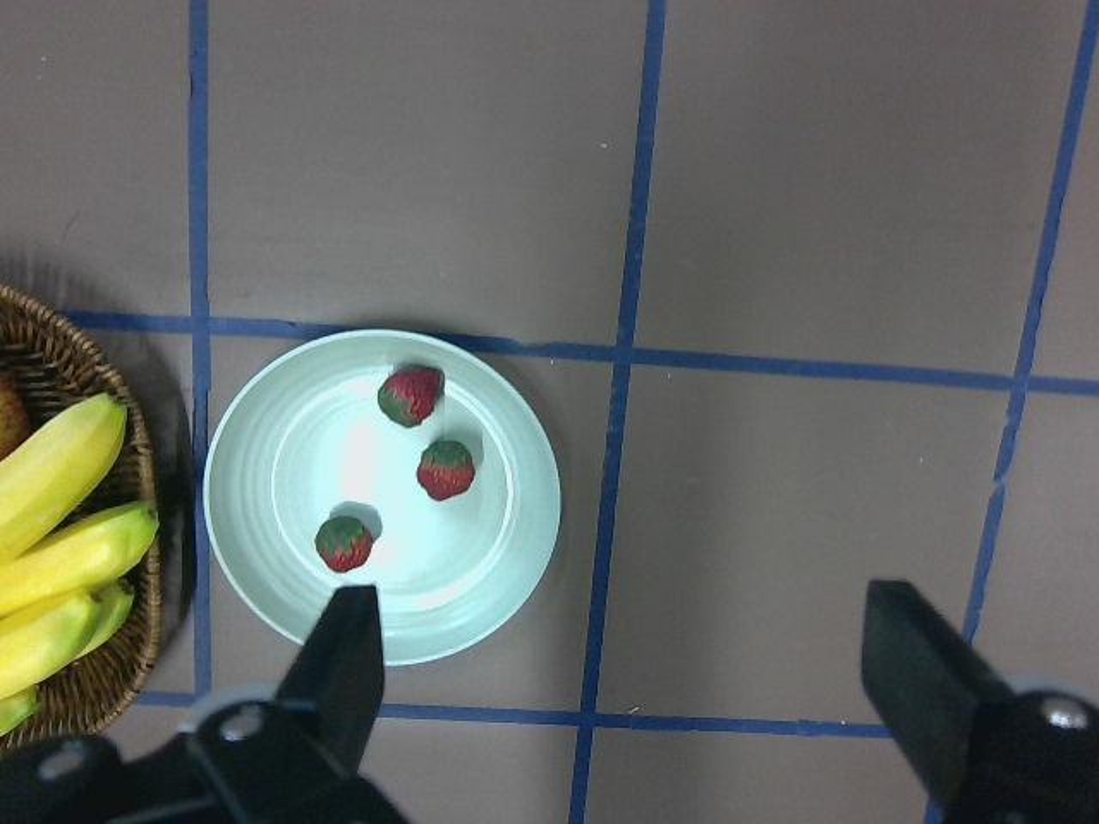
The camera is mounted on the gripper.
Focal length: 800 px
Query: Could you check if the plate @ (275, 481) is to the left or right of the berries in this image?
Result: left
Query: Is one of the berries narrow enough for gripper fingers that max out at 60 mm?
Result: yes
